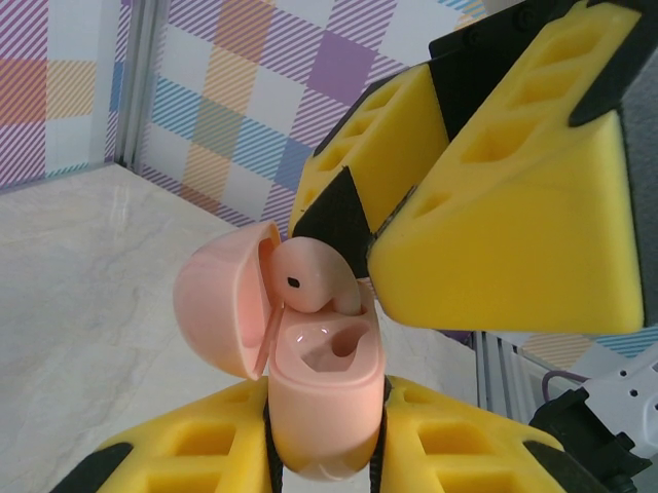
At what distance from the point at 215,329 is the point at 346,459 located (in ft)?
0.103

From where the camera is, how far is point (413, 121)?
106 millimetres

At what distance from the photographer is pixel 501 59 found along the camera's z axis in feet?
0.365

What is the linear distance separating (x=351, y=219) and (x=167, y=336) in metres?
0.415

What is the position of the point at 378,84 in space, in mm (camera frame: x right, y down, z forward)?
(17, -49, 120)

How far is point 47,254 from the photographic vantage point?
48.6cm

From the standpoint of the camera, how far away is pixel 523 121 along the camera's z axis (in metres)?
0.062

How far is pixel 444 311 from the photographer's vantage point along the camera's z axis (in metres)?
0.064

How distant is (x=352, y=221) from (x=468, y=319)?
38 millimetres

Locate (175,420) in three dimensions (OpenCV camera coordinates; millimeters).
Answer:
(-26, 30, 70)

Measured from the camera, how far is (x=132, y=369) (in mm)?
400

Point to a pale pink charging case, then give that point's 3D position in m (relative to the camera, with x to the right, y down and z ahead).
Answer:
(324, 402), at (0.000, 0.024, 0.062)

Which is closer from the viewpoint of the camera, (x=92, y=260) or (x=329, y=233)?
(x=329, y=233)

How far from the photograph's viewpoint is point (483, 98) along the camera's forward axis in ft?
0.381

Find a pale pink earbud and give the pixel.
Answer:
(309,278)

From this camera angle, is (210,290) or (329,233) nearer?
(210,290)

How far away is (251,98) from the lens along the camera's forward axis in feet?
2.260

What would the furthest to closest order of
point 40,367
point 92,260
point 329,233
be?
point 92,260 > point 40,367 > point 329,233

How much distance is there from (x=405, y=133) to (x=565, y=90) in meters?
0.046
